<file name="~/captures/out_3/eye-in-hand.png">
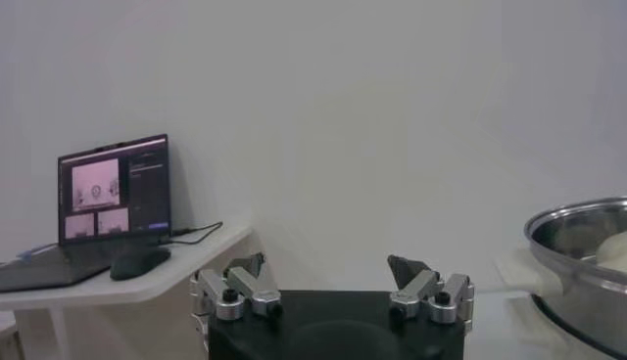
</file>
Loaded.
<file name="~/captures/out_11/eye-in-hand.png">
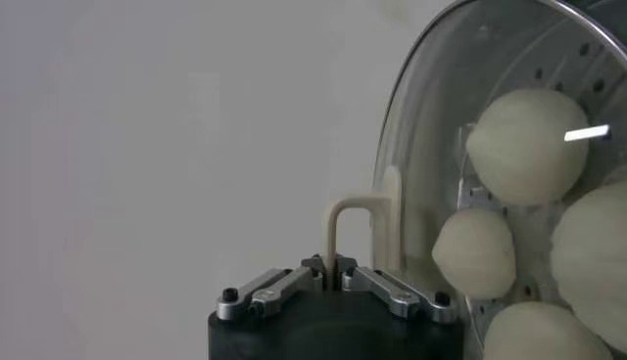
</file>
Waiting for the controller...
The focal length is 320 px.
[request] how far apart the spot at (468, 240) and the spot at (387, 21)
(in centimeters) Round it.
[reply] around 43 cm
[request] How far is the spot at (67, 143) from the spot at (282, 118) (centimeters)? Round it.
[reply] around 36 cm
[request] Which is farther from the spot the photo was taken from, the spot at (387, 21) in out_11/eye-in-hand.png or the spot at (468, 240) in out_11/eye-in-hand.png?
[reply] the spot at (387, 21) in out_11/eye-in-hand.png
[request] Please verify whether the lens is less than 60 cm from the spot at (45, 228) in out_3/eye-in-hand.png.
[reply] no
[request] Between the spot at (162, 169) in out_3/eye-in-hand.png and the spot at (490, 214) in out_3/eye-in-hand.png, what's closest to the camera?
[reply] the spot at (490, 214) in out_3/eye-in-hand.png
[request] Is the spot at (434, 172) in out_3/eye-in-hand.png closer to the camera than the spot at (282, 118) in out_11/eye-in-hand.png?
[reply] no
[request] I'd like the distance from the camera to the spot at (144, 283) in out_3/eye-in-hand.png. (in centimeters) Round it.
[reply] around 47 cm
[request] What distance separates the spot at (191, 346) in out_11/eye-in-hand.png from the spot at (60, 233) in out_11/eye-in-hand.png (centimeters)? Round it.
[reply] around 29 cm
